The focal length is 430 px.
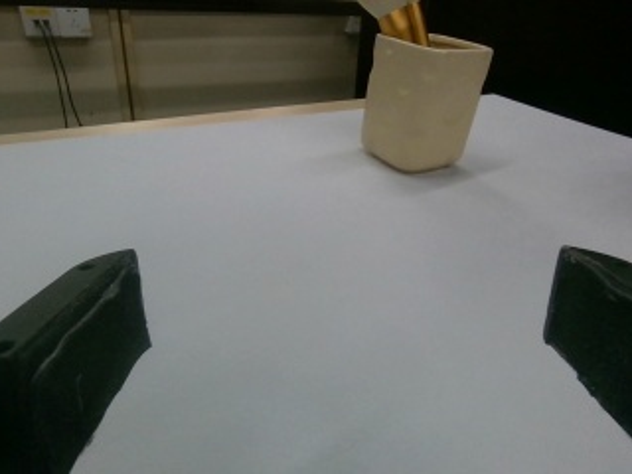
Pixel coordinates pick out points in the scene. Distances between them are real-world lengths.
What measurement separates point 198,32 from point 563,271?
158.0 cm

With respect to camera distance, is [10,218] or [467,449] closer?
[467,449]

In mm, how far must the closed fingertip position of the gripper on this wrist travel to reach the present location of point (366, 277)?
152

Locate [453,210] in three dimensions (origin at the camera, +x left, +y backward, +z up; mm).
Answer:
(-110, -349, 22)

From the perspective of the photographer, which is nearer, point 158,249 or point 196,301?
point 196,301

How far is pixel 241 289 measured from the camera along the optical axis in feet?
0.794

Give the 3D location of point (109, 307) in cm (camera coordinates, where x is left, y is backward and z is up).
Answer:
(3.6, -7.3, -1.2)

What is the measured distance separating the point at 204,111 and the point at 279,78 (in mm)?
322

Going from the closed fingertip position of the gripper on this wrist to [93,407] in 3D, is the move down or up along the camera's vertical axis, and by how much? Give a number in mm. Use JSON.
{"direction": "down", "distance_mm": 21}

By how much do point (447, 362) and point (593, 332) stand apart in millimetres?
135

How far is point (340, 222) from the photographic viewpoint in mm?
315

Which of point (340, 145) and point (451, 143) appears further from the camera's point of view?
point (340, 145)

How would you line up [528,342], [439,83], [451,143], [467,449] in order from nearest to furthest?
[467,449] → [528,342] → [439,83] → [451,143]

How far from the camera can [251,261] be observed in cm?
26.5

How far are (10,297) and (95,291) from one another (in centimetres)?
19.4

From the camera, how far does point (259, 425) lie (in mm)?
173

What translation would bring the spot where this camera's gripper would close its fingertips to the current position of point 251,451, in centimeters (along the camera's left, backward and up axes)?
(3.1, -5.0, -7.5)

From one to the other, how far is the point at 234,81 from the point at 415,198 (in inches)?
54.99

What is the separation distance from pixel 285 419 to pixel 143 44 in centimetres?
148.5

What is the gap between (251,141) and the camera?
1.418ft

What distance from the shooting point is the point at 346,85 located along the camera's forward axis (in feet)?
6.043

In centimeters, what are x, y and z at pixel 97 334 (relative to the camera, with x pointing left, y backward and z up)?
(3.6, -6.9, -1.6)

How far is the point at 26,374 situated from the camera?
54 millimetres

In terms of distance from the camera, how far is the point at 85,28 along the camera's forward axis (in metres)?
1.234

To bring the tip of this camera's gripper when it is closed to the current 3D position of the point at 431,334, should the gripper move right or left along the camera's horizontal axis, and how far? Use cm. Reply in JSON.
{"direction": "right", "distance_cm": 5.5}

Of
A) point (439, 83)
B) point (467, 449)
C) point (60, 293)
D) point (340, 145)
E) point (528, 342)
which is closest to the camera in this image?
point (60, 293)

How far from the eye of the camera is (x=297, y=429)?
17.4 centimetres
